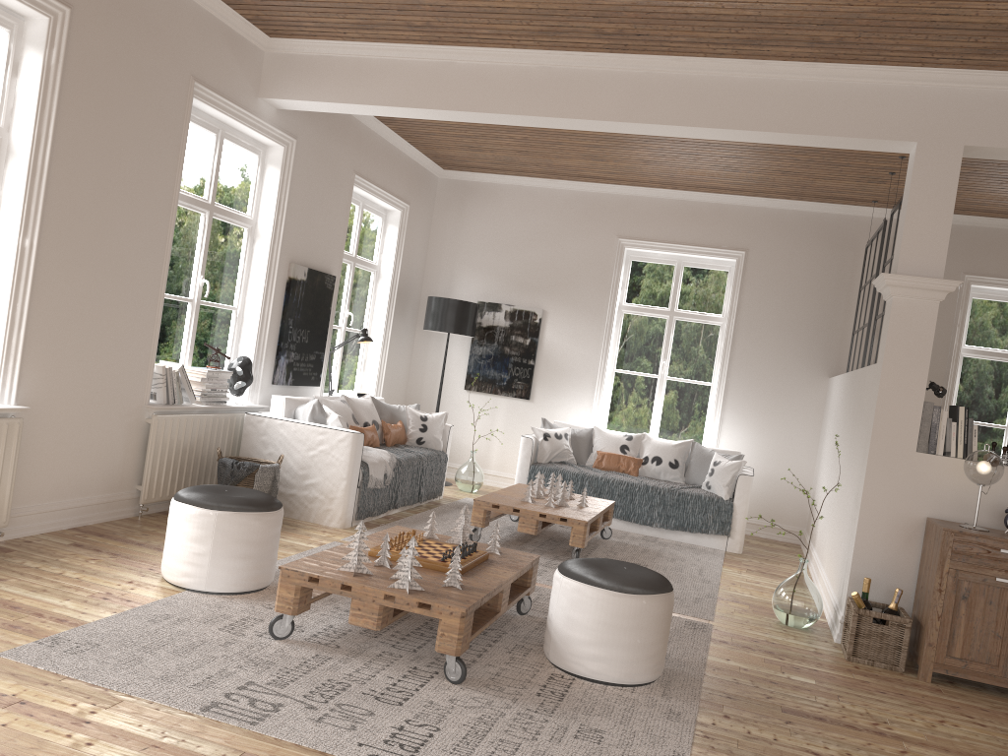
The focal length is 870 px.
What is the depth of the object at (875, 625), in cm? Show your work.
Endpoints: (864, 593), (864, 663)
Actual span ~ 35.5 cm
Span in the image = 663 - 593 = 70 px
Depth = focal length * actual span / span in the image = 870 * 35.5 / 70 = 441.2 cm
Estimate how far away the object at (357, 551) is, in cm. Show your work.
Endpoints: (360, 522), (366, 574)
Actual span ~ 21.0 cm
Span in the image = sqrt((366 - 360)**2 + (574 - 522)**2) = 52 px
Depth = focal length * actual span / span in the image = 870 * 21.0 / 52 = 351.3 cm
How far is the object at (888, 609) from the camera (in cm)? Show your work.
Endpoints: (901, 588), (879, 623)
Actual span ~ 21.3 cm
Span in the image = sqrt((901 - 879)**2 + (623 - 588)**2) = 41 px
Depth = focal length * actual span / span in the image = 870 * 21.3 / 41 = 452.0 cm
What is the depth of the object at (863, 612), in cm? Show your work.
Endpoints: (864, 578), (863, 657)
Actual span ~ 41.1 cm
Span in the image = sqrt((864 - 863)**2 + (657 - 578)**2) = 79 px
Depth = focal length * actual span / span in the image = 870 * 41.1 / 79 = 452.6 cm
